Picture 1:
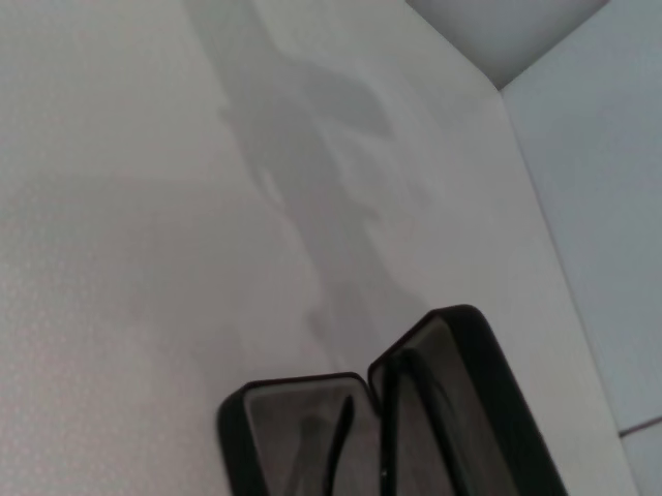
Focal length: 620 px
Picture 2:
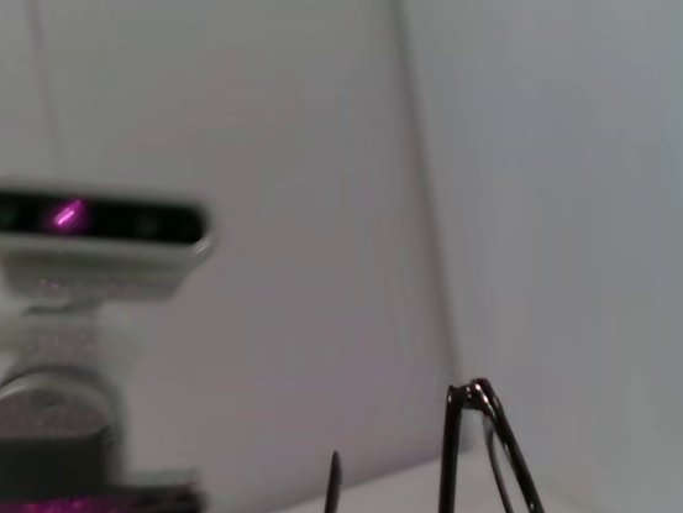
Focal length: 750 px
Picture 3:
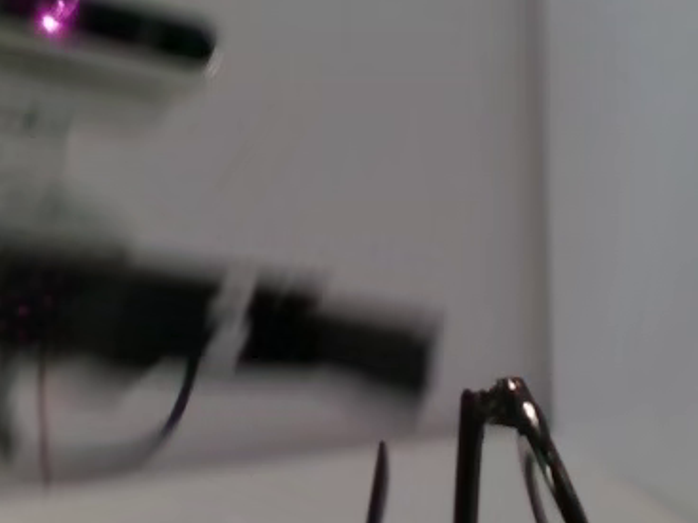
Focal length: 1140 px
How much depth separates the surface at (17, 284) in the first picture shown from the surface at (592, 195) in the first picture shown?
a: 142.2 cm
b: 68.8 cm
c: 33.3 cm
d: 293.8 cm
c
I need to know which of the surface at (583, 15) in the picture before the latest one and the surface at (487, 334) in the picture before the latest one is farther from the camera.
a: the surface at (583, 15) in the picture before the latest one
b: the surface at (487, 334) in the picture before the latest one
b
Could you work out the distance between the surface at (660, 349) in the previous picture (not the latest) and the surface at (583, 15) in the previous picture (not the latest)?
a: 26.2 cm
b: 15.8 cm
a
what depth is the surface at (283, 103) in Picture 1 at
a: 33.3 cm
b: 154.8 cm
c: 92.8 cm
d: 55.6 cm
a
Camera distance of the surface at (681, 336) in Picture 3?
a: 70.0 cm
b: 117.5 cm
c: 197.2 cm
a
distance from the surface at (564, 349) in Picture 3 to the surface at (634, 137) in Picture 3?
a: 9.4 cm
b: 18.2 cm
b
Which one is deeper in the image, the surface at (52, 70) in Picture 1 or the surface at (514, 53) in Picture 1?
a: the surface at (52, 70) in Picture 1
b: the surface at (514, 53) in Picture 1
b
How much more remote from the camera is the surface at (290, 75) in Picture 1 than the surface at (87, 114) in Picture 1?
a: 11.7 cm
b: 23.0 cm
a
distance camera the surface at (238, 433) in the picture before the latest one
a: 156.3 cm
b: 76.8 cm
b
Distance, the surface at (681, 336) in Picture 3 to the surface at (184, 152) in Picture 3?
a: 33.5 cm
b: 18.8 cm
a
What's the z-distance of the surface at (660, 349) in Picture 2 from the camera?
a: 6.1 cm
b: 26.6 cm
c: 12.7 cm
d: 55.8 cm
d
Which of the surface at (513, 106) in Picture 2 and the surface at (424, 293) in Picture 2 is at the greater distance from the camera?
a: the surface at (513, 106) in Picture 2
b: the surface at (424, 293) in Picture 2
b
